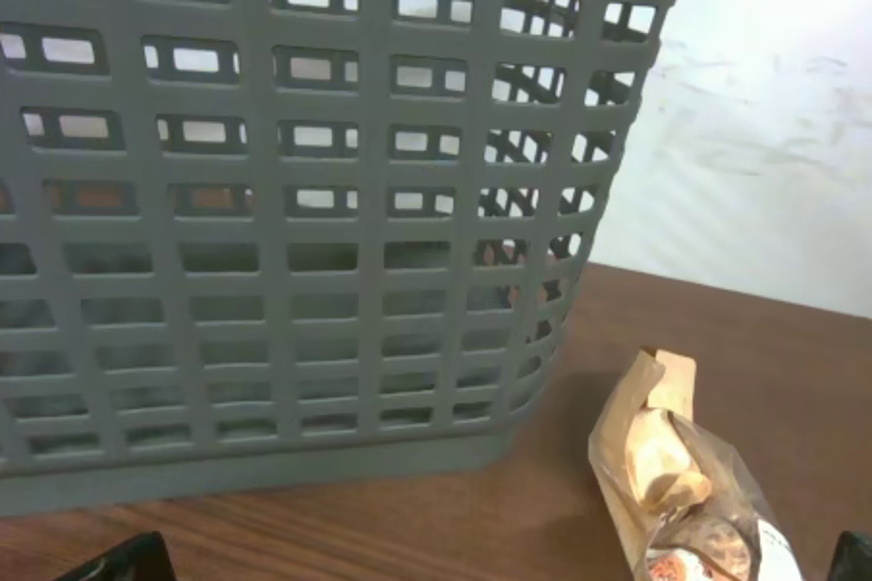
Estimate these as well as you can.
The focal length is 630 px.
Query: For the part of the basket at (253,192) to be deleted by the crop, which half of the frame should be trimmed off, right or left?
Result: Left.
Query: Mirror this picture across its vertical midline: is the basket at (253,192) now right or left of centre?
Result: Right.
